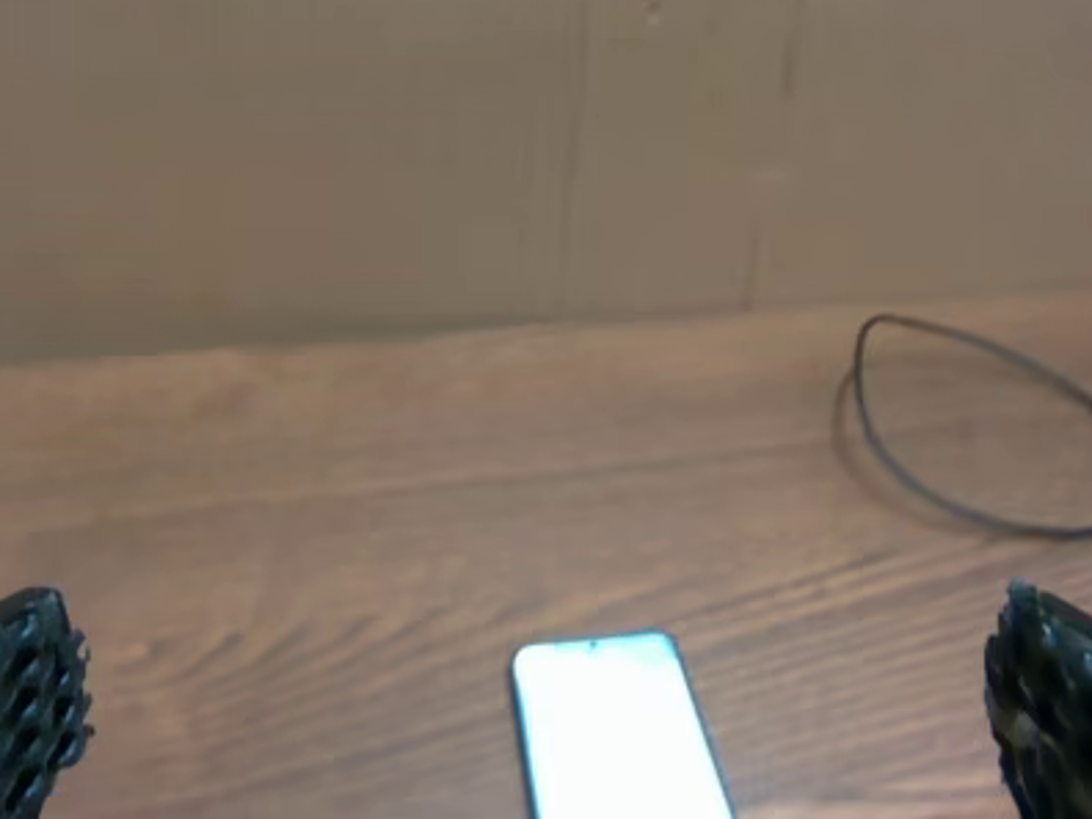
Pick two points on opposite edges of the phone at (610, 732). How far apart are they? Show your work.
Real size: about 7.6 cm
Edge pixels: (521, 742), (702, 723)
Size in pixels = sqrt((702 - 521)^2 + (742 - 723)^2) = 182 px
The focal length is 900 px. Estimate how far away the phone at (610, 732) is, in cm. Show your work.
Distance from the camera = focal length * real size / size in pixels = 900 * 7.6 / 182 = 37.6 cm
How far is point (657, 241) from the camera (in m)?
0.649
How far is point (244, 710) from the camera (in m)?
0.381
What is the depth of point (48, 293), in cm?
59.6
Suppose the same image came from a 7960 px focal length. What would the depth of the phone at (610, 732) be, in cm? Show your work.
Distance from the camera = focal length * real size / size in pixels = 7960 * 7.6 / 182 = 332.4 cm
